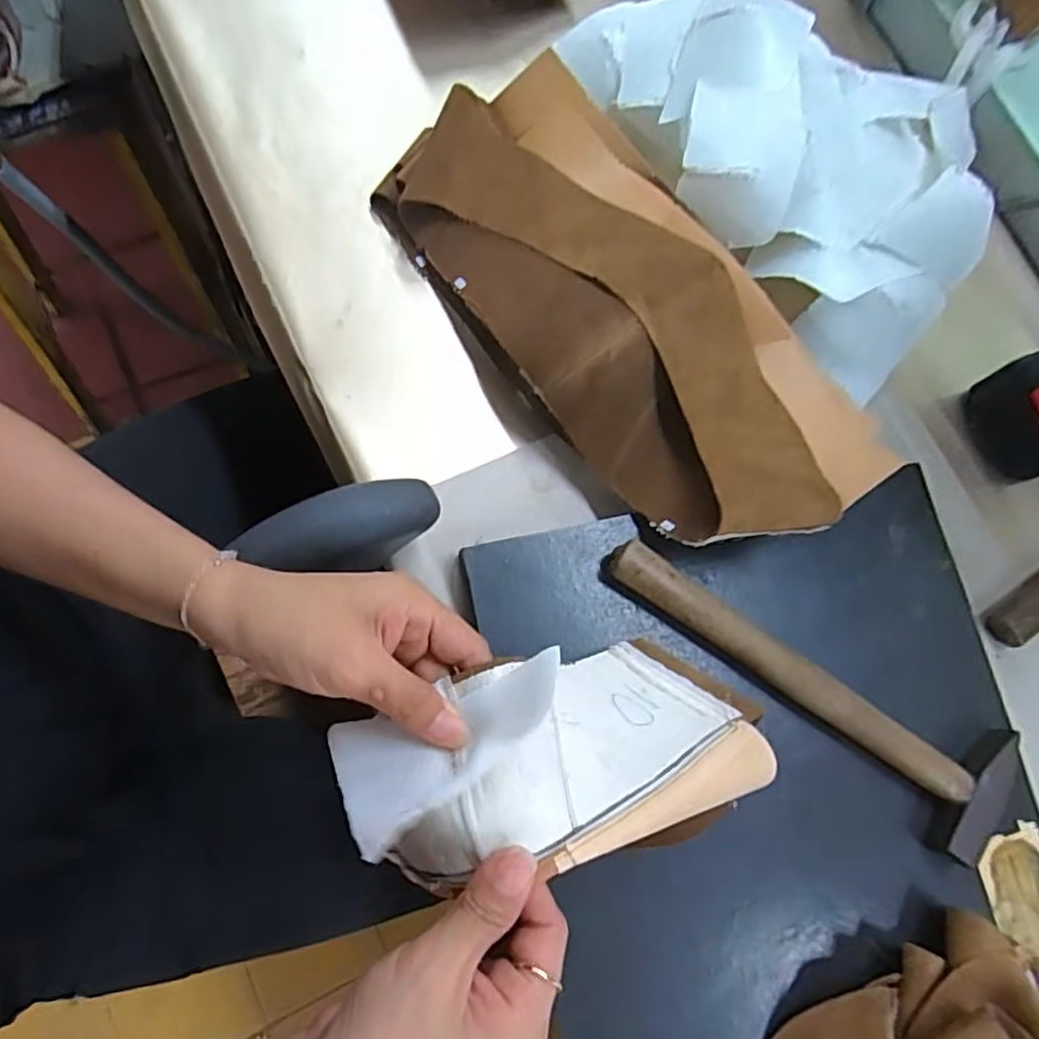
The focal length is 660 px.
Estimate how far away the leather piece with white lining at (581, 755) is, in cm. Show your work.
Edge pixels: (352, 837), (729, 698)
Physical size ≈ 18.5 cm
Size in the image = √((729 - 352)² + (837 - 698)²) = 402 px
Depth = focal length × physical size / size in the image = 660 × 18.5 / 402 = 30.4 cm
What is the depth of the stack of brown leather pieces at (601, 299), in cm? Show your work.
Edge pixels: (447, 95), (819, 530)
Physical size ≈ 35.6 cm
Size in the image = √((819 - 447)² + (530 - 95)²) = 572 px
Depth = focal length × physical size / size in the image = 660 × 35.6 / 572 = 41.1 cm
